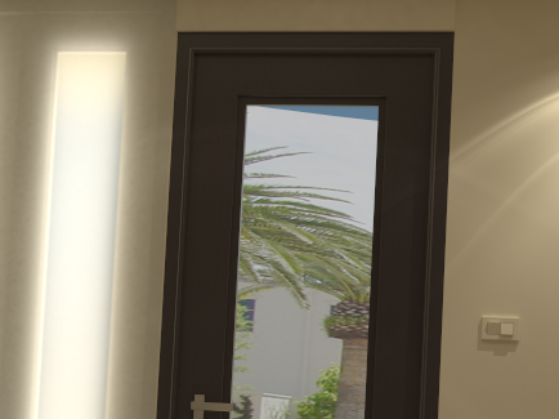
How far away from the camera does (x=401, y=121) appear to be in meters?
4.10

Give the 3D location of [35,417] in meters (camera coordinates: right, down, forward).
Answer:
(-0.89, 0.76, 4.15)

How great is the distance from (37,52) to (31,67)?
6cm

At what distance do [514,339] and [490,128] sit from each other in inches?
29.3

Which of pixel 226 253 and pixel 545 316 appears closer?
pixel 545 316

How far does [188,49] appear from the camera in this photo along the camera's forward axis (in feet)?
14.0

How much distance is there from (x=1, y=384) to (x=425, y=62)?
6.34 feet

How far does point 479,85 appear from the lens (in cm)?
404

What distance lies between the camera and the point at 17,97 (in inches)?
172

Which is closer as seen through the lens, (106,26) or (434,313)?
(434,313)

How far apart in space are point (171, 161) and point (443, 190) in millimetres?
996

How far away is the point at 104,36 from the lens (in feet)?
14.2

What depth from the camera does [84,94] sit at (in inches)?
169

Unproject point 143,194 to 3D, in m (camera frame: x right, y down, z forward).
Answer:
(-0.49, -0.05, 4.20)

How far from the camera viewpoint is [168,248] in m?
4.17

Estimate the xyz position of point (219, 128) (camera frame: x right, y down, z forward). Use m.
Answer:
(-0.22, -0.29, 4.23)

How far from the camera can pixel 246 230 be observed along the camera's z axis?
4.18m

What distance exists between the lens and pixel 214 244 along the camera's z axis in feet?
13.7

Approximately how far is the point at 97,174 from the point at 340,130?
0.91 m

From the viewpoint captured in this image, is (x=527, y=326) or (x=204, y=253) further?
(x=204, y=253)

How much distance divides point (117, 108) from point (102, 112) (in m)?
0.06
